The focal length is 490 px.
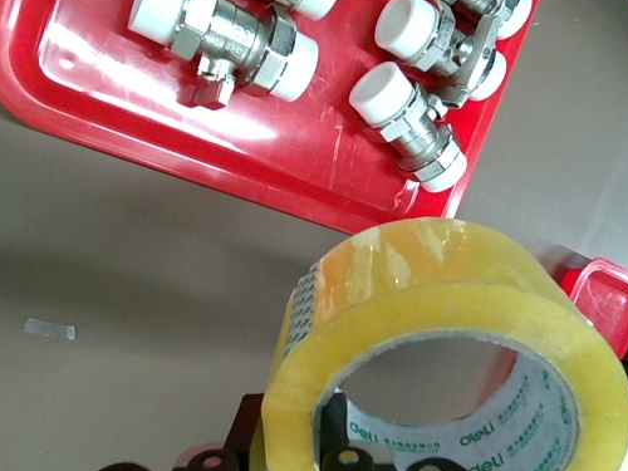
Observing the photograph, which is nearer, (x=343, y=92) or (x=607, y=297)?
(x=343, y=92)

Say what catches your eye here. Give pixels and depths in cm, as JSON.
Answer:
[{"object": "tape", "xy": [447, 309], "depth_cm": 12.8}]

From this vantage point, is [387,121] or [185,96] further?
[387,121]

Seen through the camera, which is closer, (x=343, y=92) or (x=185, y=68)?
(x=185, y=68)

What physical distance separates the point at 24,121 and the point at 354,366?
0.715 feet

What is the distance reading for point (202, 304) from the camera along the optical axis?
35.1 cm

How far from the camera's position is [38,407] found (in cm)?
31.4

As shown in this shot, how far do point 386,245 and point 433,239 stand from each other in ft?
0.05

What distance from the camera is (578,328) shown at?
12.7 centimetres

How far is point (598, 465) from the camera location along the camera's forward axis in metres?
0.14

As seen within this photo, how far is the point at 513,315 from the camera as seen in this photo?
12.7cm

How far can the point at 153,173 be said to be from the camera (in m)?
0.31

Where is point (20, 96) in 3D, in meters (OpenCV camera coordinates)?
(-0.147, -0.070, 0.245)

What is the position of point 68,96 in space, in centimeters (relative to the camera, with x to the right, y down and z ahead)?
(-13.5, -7.7, 27.0)

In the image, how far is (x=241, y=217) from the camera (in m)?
0.35

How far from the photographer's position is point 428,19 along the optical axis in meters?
0.33

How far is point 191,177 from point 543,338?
0.23 metres

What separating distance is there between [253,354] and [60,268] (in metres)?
0.15
